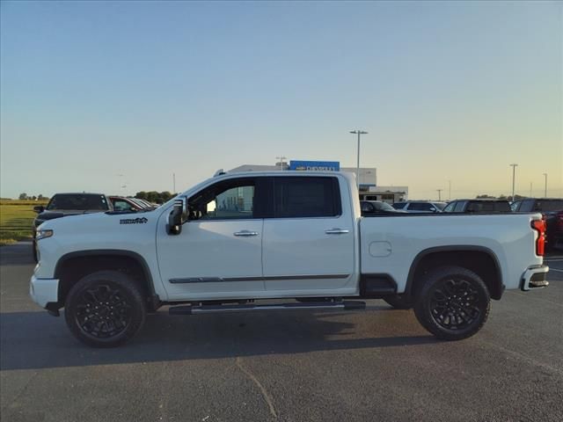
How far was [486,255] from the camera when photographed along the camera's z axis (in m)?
5.24

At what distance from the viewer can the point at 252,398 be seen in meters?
3.75

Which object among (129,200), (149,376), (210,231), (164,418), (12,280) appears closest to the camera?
(164,418)

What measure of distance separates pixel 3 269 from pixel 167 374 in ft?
29.0

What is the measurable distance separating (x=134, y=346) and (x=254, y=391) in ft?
6.26

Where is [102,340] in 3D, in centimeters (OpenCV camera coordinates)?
(-204, 148, 500)

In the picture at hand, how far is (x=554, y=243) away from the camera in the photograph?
14.3 metres

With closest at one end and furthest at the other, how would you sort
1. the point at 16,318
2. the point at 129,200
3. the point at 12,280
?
the point at 16,318
the point at 12,280
the point at 129,200

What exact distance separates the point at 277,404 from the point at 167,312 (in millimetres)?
3454

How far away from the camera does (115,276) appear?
5.04 m

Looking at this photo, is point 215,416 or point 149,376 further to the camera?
point 149,376

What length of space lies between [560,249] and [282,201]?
14.4m

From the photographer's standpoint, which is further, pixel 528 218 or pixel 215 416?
pixel 528 218

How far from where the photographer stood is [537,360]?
4590 millimetres

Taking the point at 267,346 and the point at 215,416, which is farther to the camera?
the point at 267,346

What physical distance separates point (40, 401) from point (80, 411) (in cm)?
45

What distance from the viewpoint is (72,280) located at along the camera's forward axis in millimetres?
5234

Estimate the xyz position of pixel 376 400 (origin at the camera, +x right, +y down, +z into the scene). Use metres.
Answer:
(0.80, 1.60, 3.70)

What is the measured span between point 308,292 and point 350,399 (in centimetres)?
161

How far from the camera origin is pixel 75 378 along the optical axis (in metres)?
4.21

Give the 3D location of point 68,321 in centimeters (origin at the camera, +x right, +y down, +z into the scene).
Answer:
(-243, 126, 498)

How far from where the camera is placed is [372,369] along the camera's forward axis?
4352 millimetres

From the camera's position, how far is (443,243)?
512 cm
